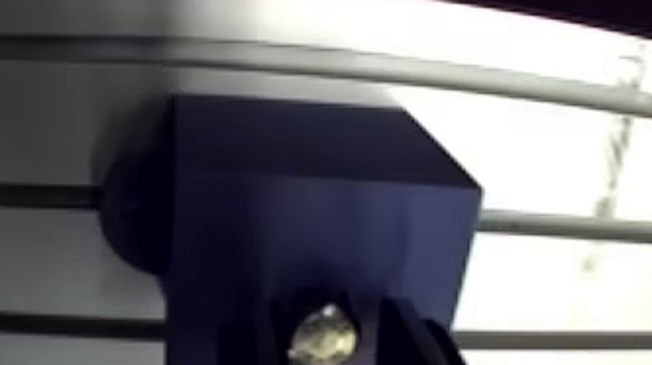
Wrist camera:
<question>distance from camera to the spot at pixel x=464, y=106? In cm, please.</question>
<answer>about 24.9 cm</answer>
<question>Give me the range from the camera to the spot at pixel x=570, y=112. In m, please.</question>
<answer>about 0.257 m</answer>
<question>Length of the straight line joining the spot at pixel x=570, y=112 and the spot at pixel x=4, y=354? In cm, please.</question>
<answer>about 22.2 cm</answer>
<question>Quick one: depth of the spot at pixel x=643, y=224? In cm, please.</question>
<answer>about 28.6 cm</answer>
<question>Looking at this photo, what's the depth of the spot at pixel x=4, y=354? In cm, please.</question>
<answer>about 25.3 cm</answer>
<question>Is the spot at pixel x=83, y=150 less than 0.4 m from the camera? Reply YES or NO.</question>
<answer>YES</answer>
